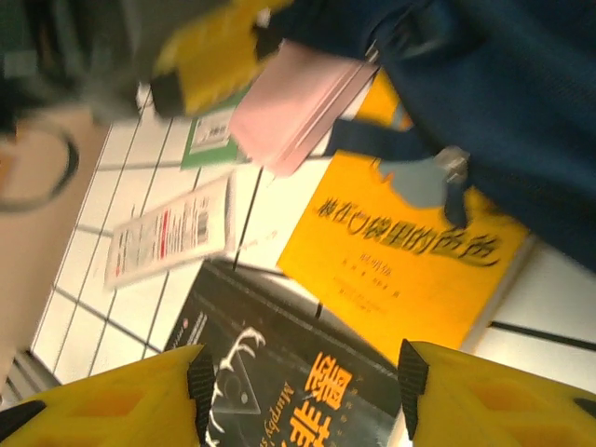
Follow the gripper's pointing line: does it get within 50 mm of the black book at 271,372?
No
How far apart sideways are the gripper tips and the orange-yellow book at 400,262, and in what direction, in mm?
right by 57
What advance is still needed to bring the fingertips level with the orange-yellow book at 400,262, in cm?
11
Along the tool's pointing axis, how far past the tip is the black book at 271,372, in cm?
11
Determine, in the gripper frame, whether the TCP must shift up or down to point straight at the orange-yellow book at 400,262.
down
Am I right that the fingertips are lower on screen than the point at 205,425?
No
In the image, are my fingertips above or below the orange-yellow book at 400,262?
Below
